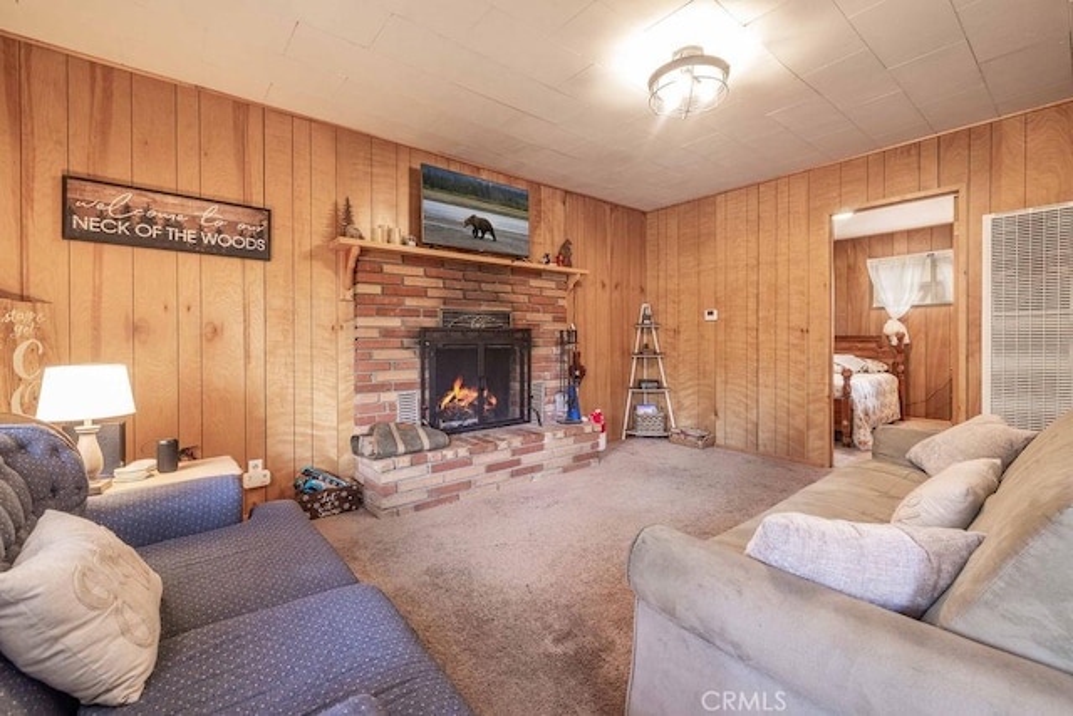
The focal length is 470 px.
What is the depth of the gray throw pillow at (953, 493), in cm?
130.6
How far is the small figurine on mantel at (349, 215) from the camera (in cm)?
312.5
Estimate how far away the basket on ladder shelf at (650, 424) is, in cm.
492.2
